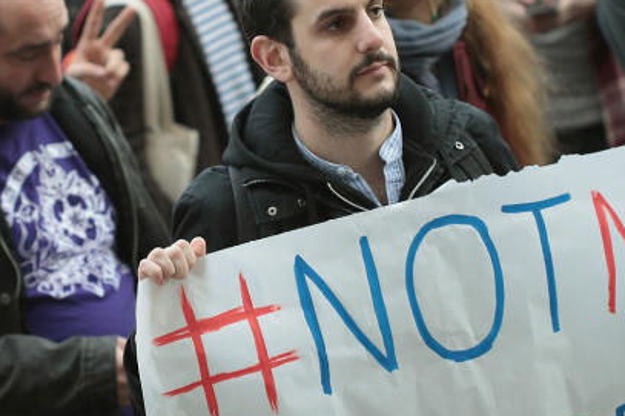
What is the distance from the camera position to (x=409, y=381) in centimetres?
320

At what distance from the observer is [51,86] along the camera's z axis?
3.83 m

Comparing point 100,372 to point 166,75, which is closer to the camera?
point 100,372

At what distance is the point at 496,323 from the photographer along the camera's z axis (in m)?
3.25

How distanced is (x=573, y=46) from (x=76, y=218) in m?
2.24

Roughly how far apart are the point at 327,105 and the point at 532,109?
1215mm

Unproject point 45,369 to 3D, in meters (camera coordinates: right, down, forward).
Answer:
(-0.60, 0.36, 3.68)

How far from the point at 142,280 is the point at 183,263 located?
9 centimetres

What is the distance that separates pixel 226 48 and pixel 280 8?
162 cm

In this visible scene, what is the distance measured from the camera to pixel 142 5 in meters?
4.78

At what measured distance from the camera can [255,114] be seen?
11.2 feet

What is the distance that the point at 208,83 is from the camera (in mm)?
4932

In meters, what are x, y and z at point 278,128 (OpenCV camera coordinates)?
(-0.07, -0.16, 3.35)

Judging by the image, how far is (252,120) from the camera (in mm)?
3407

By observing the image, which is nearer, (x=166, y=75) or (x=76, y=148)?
(x=76, y=148)

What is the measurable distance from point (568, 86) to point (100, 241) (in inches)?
85.0

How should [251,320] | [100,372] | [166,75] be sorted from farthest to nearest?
1. [166,75]
2. [100,372]
3. [251,320]

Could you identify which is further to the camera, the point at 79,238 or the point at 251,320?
the point at 79,238

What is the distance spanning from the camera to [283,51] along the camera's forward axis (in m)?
3.35

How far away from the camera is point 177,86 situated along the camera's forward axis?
4895 millimetres

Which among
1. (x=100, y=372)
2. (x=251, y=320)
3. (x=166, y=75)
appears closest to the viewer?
(x=251, y=320)

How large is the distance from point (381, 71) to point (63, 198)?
1.03 meters

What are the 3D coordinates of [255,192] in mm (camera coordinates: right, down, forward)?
(-114, -31, 3314)
